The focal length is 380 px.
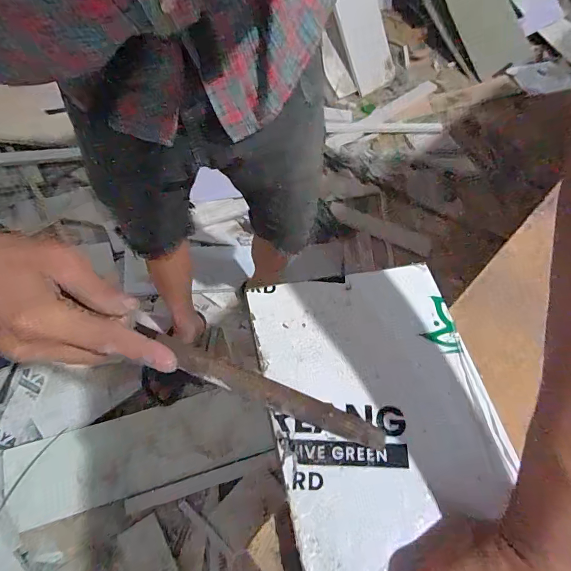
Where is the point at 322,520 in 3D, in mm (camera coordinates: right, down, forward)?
(23, 148, 240)

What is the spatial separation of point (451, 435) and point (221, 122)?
432mm

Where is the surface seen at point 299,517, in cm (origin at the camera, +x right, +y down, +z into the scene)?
(0.9, 14.5, 23.8)

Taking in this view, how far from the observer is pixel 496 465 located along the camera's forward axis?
0.858ft

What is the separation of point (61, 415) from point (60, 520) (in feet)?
0.754

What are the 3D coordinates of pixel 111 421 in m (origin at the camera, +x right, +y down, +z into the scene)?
(-0.435, 0.343, 0.968)

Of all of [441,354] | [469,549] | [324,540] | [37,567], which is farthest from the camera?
[37,567]

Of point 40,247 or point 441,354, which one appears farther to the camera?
point 441,354

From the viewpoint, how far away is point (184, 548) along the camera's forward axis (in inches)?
33.70

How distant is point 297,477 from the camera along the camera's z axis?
0.250m

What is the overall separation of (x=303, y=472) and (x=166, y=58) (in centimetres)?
43.5

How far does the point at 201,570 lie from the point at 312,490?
79.6 cm

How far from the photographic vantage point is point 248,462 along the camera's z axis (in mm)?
942

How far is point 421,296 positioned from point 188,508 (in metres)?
0.831

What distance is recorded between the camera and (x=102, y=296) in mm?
274

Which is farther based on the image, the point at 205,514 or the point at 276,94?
the point at 205,514

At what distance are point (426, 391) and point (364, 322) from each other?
70 mm

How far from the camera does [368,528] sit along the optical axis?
0.241 metres

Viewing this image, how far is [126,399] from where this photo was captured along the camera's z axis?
3.235ft

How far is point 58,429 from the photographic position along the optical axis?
944 mm

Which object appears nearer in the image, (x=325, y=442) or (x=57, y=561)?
(x=325, y=442)

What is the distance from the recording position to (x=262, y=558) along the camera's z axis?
24.2cm

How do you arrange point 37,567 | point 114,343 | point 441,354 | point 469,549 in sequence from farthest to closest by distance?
point 37,567 > point 441,354 > point 114,343 > point 469,549
